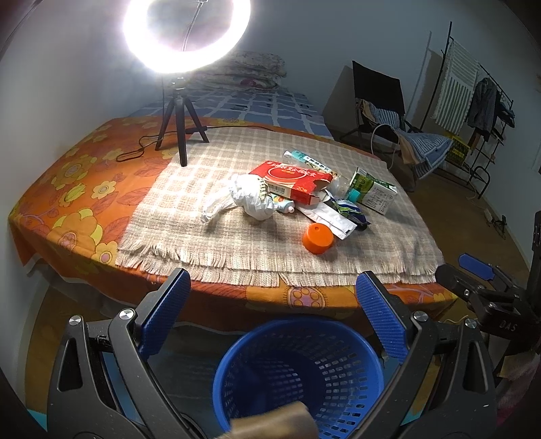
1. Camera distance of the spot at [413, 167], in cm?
102.6 centimeters
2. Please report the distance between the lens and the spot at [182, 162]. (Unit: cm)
43.4 centimeters
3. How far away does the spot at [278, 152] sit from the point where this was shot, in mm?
551 millimeters
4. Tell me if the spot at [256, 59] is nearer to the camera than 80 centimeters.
nope
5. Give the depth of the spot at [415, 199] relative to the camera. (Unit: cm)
122.8 centimeters
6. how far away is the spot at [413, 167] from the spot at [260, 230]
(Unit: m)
1.161 meters
